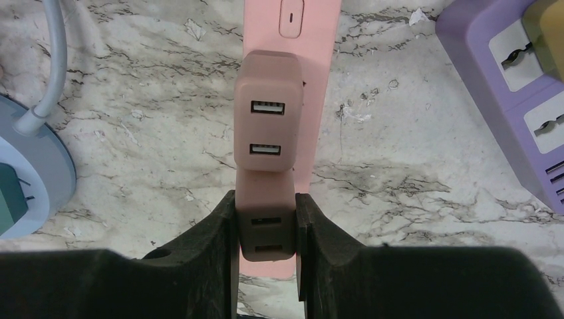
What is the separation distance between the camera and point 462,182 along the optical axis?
214 millimetres

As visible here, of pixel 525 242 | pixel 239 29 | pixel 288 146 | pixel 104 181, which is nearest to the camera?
pixel 288 146

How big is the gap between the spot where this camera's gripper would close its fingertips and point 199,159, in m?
0.080

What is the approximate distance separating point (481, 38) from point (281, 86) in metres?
0.103

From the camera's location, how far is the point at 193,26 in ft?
0.523

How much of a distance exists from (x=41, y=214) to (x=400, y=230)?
270 millimetres

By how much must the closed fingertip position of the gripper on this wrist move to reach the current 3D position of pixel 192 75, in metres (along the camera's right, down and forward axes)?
(-0.049, -0.070, 0.025)

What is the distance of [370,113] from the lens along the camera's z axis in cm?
18.6

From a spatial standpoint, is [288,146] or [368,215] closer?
[288,146]

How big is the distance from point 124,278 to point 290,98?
8.0 cm

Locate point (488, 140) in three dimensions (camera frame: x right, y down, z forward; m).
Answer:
(0.140, -0.014, 0.196)

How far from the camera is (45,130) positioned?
0.615 feet

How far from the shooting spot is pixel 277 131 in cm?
11.0

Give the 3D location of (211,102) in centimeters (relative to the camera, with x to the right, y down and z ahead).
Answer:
(-4.6, -3.8, 18.3)

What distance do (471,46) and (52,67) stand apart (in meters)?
0.215

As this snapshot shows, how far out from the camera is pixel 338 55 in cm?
16.7

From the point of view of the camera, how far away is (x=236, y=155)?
0.116 meters

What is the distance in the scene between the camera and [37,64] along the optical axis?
0.561ft

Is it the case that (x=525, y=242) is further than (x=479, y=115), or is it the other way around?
(x=525, y=242)

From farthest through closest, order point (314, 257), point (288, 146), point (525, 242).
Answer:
point (525, 242) → point (288, 146) → point (314, 257)

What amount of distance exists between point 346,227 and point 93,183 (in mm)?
202

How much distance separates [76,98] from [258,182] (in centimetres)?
14.5

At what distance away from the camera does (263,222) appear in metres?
0.120

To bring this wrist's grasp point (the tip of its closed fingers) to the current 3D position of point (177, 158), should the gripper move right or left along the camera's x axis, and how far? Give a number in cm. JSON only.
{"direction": "left", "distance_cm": 7.0}

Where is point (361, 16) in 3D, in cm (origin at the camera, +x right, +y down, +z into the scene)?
(4.2, -7.9, 15.6)

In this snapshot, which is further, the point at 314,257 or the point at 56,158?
the point at 56,158

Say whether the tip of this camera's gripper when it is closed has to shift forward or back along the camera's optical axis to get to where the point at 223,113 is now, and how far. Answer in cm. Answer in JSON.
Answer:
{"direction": "forward", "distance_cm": 3.8}
